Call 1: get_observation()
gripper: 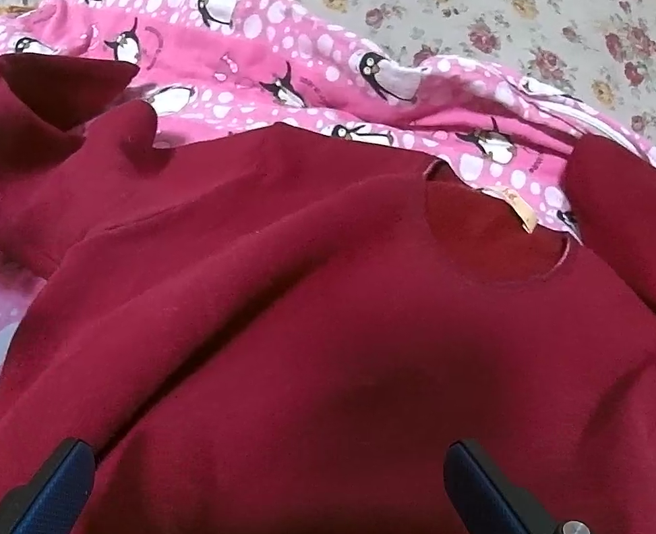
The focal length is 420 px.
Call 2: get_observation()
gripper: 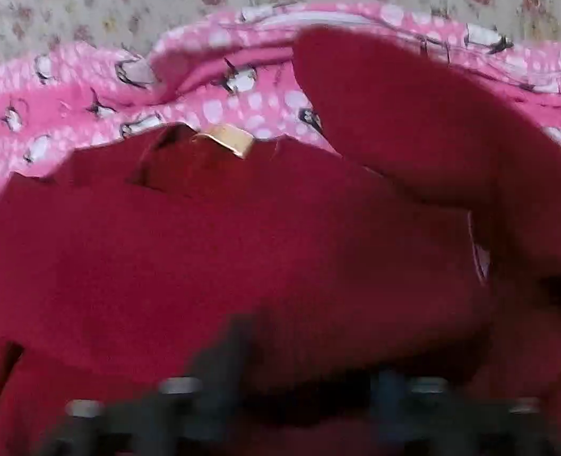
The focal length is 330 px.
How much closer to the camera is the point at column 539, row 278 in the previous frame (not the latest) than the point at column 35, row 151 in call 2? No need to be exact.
125 millimeters
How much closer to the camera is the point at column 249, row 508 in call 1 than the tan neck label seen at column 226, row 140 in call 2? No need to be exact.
112 millimeters
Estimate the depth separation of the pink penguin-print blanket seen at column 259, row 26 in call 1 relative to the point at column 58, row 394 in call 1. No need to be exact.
Approximately 216 millimeters
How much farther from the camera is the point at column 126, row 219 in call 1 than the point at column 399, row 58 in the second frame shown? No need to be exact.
45 millimeters
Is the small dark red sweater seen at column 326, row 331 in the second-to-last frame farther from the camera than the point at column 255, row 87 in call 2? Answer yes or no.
No
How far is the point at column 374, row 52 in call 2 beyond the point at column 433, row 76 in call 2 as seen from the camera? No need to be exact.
Approximately 29 millimeters
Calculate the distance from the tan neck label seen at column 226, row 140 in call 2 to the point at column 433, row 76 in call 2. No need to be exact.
Approximately 148 millimeters
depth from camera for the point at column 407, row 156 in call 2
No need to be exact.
Approximately 157 millimeters
